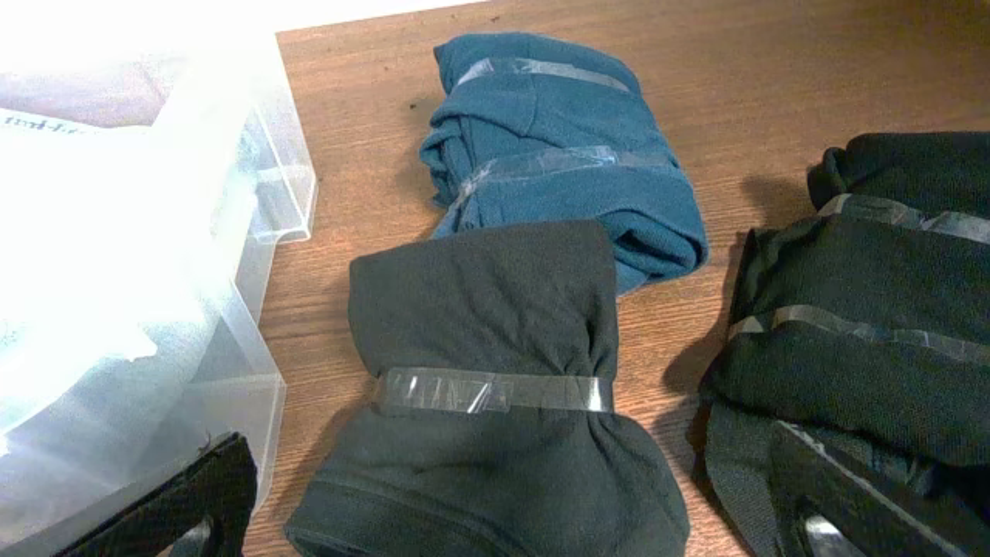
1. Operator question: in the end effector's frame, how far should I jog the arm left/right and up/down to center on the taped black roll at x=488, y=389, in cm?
Go 0.1 cm left and 4.9 cm down.
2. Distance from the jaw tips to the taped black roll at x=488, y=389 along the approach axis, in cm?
Around 8.6 cm forward.
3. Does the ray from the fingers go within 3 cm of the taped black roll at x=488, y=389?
Nope.
